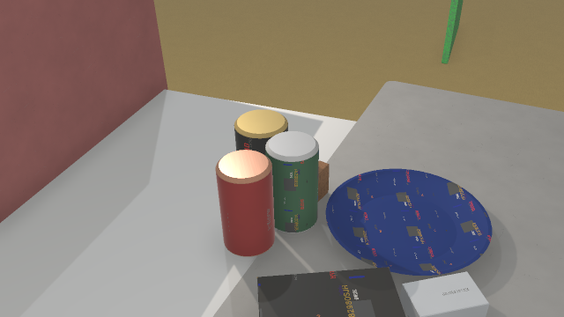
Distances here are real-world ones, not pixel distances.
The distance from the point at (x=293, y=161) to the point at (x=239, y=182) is 7 cm.
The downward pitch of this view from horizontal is 34 deg.
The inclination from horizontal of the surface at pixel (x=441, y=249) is 1 deg.
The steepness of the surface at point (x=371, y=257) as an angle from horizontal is 26 deg.
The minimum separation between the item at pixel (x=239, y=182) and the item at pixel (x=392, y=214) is 7 cm.
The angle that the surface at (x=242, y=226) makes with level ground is 90 deg.
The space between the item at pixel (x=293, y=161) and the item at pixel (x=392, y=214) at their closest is 1 cm.
